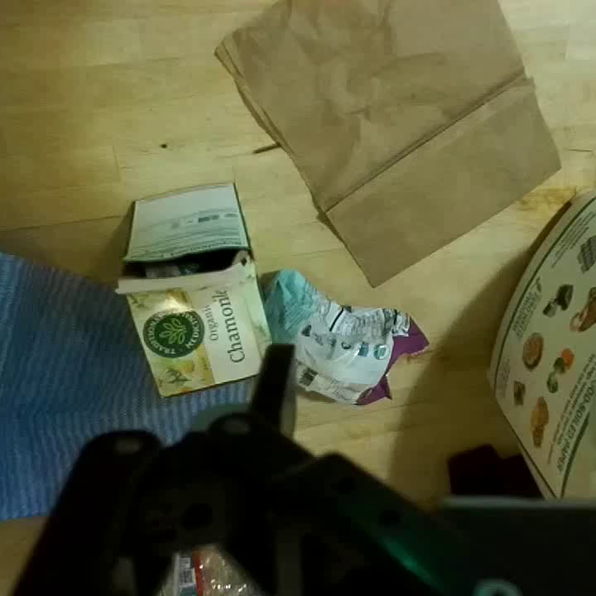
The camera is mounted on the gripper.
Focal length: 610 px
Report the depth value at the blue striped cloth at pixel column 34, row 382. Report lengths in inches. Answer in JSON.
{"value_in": 15.9}
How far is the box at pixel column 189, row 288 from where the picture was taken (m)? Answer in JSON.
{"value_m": 0.312}
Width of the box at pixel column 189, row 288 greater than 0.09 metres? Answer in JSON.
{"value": false}
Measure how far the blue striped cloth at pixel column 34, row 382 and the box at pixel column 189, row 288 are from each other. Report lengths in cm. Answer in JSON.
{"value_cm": 16.6}
